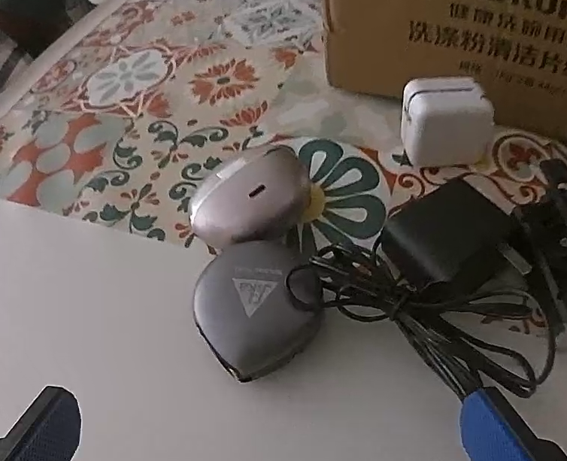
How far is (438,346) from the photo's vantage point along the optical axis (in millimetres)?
161

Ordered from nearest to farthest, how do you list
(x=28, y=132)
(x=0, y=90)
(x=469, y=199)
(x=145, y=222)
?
1. (x=469, y=199)
2. (x=145, y=222)
3. (x=28, y=132)
4. (x=0, y=90)

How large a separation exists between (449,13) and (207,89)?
0.176 meters

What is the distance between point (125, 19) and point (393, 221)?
379 millimetres

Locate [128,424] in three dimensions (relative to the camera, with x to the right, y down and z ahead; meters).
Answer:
(-0.067, 0.083, 0.179)

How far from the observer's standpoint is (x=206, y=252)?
230 millimetres

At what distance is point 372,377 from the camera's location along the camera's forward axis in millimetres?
181

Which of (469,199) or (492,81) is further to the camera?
(492,81)

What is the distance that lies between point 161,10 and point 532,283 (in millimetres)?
418

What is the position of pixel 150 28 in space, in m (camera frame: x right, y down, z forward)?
(-0.126, -0.195, 0.401)

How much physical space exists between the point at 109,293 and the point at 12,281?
0.070 m

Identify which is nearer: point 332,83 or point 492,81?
point 492,81

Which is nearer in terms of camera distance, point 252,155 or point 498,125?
point 252,155

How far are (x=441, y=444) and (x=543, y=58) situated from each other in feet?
0.646

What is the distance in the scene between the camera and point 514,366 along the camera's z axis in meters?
0.174

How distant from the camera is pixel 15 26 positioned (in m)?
0.441

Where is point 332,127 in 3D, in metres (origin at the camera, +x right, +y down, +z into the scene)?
(0.030, -0.063, 0.276)

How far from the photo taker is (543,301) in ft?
0.581

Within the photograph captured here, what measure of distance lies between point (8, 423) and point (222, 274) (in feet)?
0.435

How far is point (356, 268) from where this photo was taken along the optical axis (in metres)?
0.189

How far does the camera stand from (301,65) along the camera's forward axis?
32.2cm

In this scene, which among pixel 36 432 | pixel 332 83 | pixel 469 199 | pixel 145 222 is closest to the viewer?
pixel 36 432

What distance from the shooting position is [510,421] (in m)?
0.085
